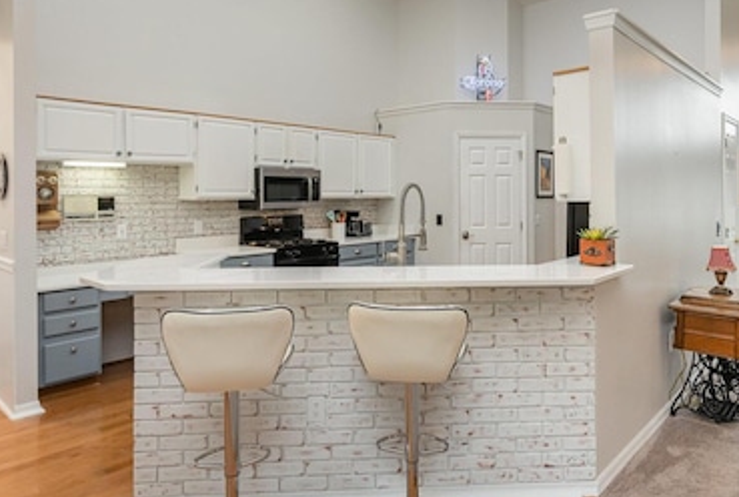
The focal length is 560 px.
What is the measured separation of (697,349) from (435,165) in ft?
11.5

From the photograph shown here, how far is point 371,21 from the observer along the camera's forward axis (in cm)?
659

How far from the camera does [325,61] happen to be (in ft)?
20.0

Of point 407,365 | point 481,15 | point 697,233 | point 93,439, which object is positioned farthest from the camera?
point 481,15

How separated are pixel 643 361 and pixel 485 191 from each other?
333 centimetres

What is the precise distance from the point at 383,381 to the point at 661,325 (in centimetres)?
207

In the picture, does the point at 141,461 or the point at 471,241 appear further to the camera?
the point at 471,241

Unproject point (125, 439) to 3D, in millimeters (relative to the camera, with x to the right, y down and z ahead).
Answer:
(-1376, 1064, 3373)

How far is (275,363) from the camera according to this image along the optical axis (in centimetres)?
215

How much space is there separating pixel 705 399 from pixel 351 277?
2793 mm

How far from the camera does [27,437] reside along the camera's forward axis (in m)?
3.46

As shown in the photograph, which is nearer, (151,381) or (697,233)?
(151,381)

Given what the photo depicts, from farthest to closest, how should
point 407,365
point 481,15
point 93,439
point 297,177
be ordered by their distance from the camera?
point 481,15, point 297,177, point 93,439, point 407,365

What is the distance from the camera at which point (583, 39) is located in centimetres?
652

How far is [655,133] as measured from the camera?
10.6 feet

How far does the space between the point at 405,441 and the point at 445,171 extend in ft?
13.5

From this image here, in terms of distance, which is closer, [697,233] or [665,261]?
[665,261]

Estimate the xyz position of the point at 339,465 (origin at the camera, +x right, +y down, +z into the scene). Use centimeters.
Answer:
(-13, 96, 263)

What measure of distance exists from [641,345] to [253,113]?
4.03m

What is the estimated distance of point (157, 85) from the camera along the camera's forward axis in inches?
190

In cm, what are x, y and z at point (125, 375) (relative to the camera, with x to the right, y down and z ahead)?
(-187, 95, 452)

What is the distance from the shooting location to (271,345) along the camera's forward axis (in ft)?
6.95

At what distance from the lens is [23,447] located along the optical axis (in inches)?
131
